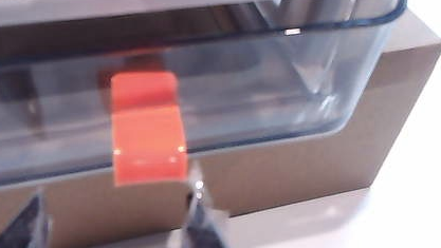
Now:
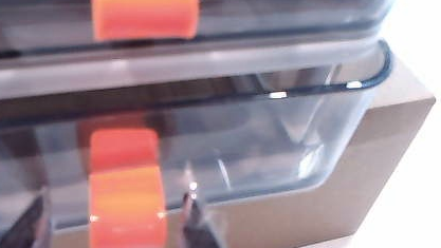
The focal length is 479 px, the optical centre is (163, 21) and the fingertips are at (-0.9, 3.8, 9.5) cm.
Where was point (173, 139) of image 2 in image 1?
[190, 79]
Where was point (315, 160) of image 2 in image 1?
[332, 103]
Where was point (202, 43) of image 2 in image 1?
out of view
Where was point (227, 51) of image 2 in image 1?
out of view
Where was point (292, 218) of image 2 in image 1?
[309, 167]
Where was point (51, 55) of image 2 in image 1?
out of view
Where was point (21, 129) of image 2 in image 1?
[46, 65]
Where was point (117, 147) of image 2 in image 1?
[138, 87]
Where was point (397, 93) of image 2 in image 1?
[406, 38]
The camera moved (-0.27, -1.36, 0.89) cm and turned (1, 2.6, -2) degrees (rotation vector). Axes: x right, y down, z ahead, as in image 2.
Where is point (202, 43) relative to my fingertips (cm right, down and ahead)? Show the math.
In image 1: out of view, so can't triangulate
Depth by eye ≈ 10.4 cm
Right of the camera = (x - centre x) × depth / focal length = (202 - 163) × 10.4 / 479 = 0.8 cm
Down from the camera = (y - centre y) × depth / focal length = (43 - 21) × 10.4 / 479 = 0.5 cm
Offset = (right, down, depth) - fingertips = (0.8, 0.5, 10.4) - (-0.9, 3.8, 9.5) = (1.7, -3.3, 0.9) cm
If I closed now, would that point be between the fingertips? no
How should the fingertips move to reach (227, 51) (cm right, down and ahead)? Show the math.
In image 1: out of view, so can't triangulate
Depth by eye ≈ 10.6 cm
Right of the camera = (x - centre x) × depth / focal length = (227 - 163) × 10.6 / 479 = 1.4 cm
Down from the camera = (y - centre y) × depth / focal length = (51 - 21) × 10.6 / 479 = 0.7 cm
Offset = (right, down, depth) - fingertips = (1.4, 0.7, 10.6) - (-0.9, 3.8, 9.5) = (2.3, -3.1, 1.1) cm
If I closed now, would that point be between the fingertips? no
